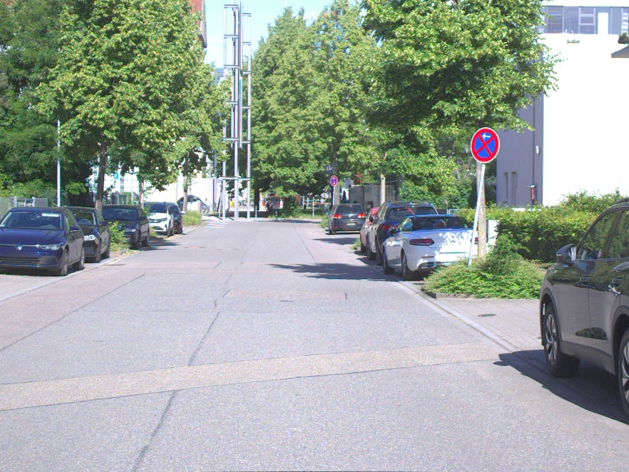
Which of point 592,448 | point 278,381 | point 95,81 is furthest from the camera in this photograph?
point 95,81

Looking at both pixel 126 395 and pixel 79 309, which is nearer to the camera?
pixel 126 395

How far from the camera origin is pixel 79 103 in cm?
3847

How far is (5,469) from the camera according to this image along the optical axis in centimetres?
798

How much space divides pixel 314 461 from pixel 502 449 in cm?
135

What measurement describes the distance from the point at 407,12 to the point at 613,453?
1575 cm

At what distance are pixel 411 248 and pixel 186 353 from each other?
15.1 m

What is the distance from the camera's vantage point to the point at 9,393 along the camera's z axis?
11.0 metres

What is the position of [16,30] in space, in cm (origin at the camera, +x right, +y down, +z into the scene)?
(-1275, -870, 5753)

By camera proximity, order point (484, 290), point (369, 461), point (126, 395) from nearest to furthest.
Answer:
point (369, 461), point (126, 395), point (484, 290)

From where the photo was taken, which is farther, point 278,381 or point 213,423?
point 278,381

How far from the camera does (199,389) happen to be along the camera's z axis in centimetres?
1127

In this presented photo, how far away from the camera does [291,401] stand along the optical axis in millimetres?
10825

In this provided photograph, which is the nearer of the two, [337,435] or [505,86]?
[337,435]

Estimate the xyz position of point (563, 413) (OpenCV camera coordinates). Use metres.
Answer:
(1.93, 1.37, 10.46)

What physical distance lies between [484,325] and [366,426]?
8.54 meters

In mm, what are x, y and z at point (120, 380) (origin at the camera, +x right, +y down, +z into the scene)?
(-1716, 1271, 11911)

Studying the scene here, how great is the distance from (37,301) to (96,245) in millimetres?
10053

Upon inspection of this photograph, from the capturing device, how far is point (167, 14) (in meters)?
39.9

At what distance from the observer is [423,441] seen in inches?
351

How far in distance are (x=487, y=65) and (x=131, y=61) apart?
56.2 ft

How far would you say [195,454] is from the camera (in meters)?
8.47

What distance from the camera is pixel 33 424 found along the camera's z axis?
9512mm
